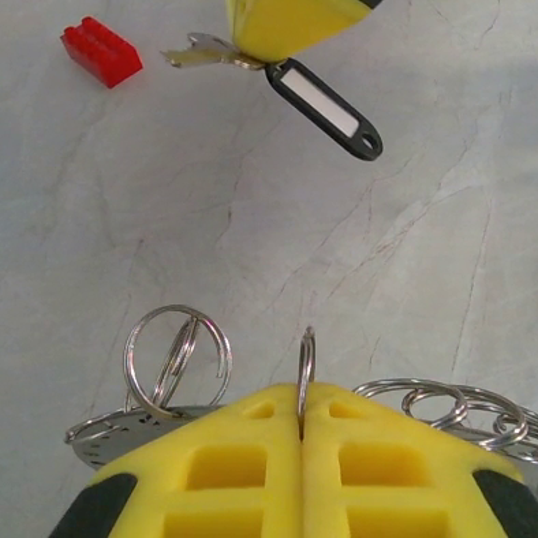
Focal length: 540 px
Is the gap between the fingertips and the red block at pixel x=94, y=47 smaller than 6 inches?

No

